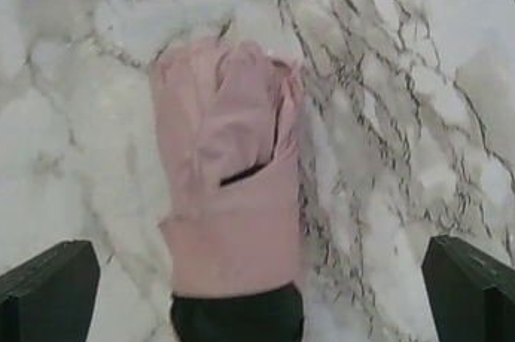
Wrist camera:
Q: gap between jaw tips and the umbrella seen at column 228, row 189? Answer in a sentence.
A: The gap from the gripper tips to the umbrella seen at column 228, row 189 is around 2.8 inches.
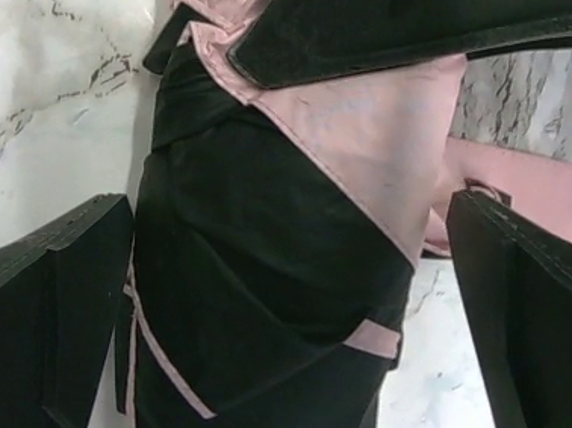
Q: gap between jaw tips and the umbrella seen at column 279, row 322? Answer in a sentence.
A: The gap from the gripper tips to the umbrella seen at column 279, row 322 is around 1.1 inches.
